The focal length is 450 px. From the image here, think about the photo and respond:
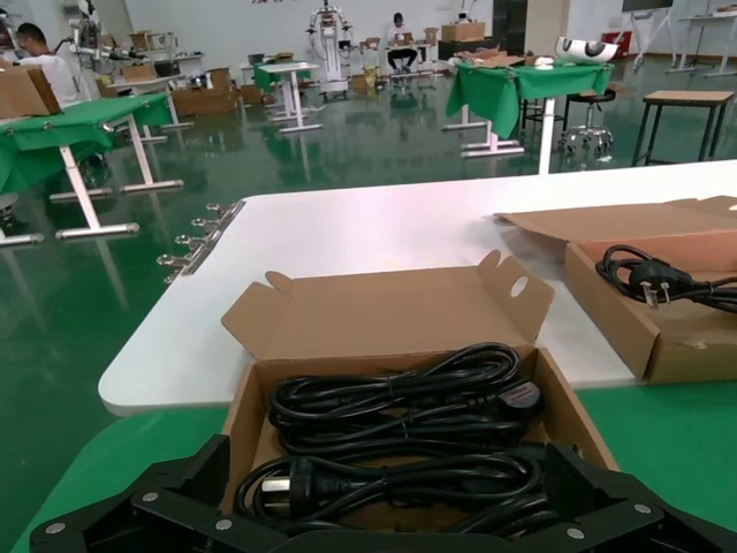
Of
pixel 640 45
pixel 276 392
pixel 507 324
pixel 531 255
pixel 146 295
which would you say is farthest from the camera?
pixel 640 45

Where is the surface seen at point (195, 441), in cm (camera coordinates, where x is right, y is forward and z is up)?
(-13.8, 36.3, -13.6)

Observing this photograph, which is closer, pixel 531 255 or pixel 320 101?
pixel 531 255

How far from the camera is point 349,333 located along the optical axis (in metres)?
0.43

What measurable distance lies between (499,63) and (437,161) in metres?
0.97

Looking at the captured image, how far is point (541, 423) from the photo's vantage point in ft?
1.13

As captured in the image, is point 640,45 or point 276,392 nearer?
point 276,392

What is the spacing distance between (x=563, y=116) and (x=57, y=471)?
3.88 m

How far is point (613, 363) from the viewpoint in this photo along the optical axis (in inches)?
15.53

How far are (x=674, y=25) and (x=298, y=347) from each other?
269.54 inches

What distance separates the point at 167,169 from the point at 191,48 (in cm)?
290.3

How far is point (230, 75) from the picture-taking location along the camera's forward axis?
6190mm

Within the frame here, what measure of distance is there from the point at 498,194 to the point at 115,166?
14.725ft

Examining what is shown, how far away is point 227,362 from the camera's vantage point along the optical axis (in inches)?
17.54

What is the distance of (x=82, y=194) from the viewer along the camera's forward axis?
9.059ft

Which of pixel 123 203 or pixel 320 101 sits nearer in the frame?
pixel 123 203

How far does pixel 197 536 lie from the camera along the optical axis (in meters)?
0.09

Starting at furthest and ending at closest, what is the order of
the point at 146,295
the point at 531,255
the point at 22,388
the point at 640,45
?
1. the point at 640,45
2. the point at 146,295
3. the point at 22,388
4. the point at 531,255

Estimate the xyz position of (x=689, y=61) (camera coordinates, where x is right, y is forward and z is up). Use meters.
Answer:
(3.844, 5.303, 2.520)

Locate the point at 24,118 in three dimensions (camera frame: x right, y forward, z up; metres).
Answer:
(-2.005, 2.628, 0.917)

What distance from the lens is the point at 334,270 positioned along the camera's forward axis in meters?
0.58

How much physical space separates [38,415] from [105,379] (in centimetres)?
141.2

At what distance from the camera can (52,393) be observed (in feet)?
5.22
